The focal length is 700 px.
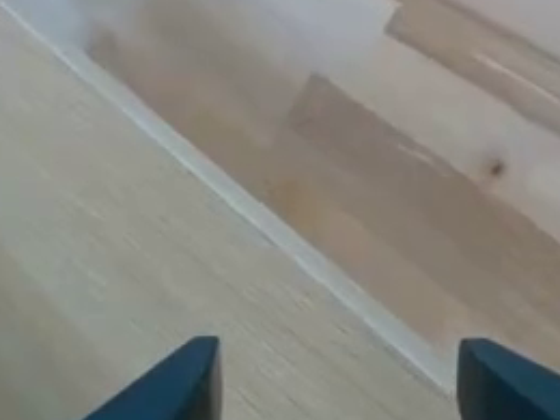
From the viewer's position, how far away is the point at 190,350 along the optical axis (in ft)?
0.33

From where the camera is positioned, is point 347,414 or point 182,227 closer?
point 347,414

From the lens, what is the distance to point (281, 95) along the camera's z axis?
329 mm

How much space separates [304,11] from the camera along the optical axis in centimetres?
32.1

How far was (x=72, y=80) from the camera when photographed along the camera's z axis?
0.634ft

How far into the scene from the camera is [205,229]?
6.77 inches

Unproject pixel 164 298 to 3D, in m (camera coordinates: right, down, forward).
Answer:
(-0.030, 0.023, 0.180)

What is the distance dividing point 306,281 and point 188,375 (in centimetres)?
7.0

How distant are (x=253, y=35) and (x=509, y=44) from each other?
12.1 centimetres

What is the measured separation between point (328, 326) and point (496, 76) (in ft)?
0.54

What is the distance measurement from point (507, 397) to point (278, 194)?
25.0 centimetres

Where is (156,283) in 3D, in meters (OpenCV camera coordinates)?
(-0.032, 0.019, 0.181)

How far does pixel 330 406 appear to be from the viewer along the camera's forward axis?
15.5 cm

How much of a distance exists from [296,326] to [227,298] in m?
0.02

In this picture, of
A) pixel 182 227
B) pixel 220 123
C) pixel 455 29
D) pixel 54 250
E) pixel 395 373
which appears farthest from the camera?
pixel 220 123

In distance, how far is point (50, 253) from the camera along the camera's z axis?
0.663ft

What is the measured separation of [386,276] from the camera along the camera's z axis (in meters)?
0.30

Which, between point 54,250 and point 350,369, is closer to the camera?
point 350,369

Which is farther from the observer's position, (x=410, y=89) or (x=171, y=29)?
(x=171, y=29)

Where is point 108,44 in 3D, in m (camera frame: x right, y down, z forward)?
(-0.092, -0.089, 0.386)

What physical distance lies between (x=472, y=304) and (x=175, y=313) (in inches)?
5.92

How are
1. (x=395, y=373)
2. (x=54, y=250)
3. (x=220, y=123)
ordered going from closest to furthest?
(x=395, y=373), (x=54, y=250), (x=220, y=123)

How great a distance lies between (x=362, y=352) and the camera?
15.1cm
